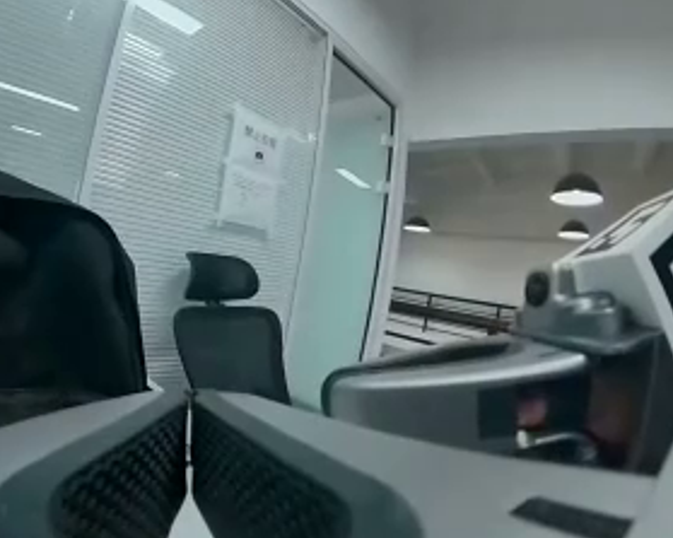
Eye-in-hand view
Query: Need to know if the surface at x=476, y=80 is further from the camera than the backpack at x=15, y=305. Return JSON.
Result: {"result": true}
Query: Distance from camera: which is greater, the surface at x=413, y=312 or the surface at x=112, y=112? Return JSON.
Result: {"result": "surface at x=413, y=312"}
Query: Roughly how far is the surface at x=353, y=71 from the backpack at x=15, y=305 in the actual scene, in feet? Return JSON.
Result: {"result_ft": 7.4}
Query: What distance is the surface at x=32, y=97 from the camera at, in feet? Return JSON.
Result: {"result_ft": 2.1}
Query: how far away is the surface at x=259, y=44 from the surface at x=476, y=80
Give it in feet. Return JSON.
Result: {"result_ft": 5.9}
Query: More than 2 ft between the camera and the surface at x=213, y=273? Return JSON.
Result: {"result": true}
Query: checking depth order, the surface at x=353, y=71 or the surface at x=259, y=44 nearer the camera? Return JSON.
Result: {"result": "surface at x=259, y=44"}
